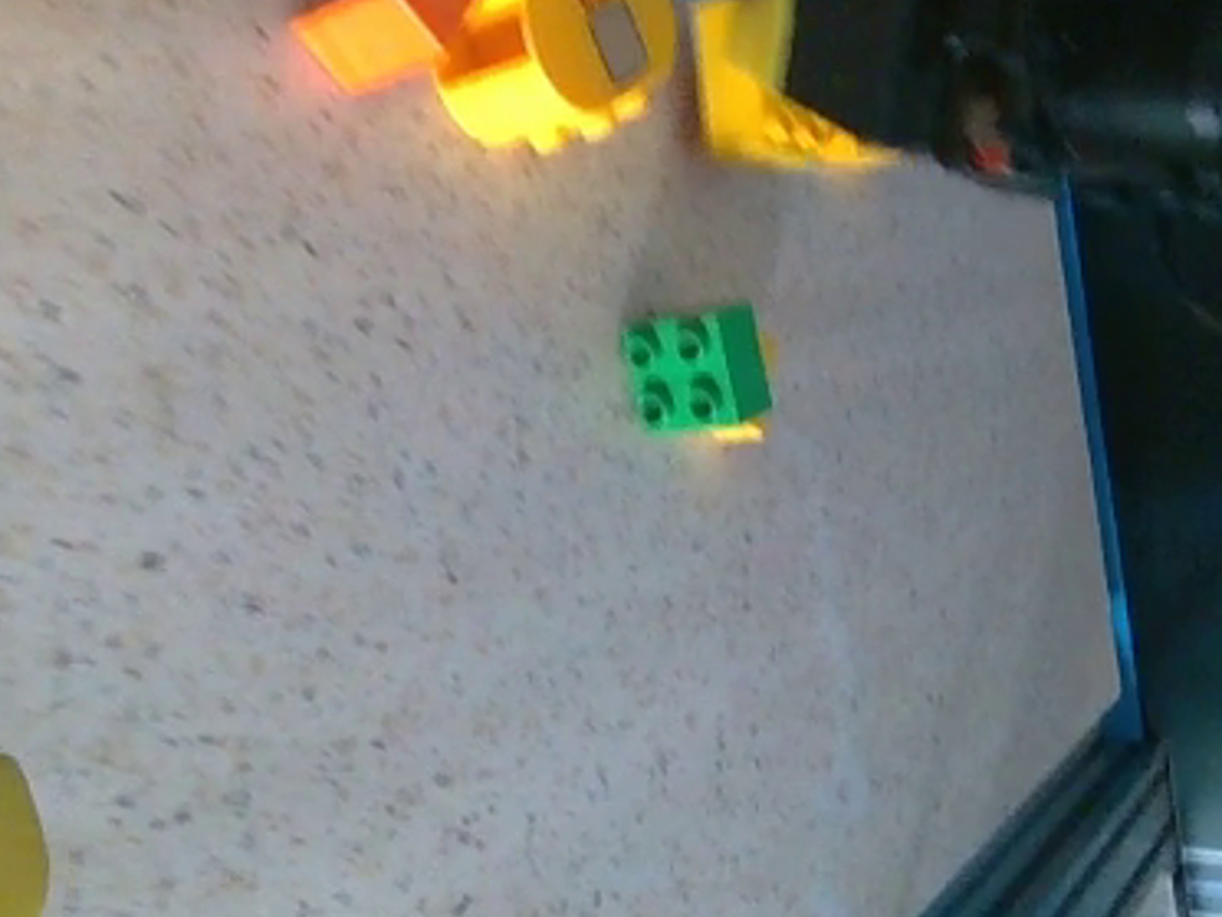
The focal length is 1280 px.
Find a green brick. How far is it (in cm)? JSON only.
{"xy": [698, 366], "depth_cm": 34.3}
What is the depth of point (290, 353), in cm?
26.4
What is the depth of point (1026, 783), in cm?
55.3
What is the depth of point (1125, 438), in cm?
71.7
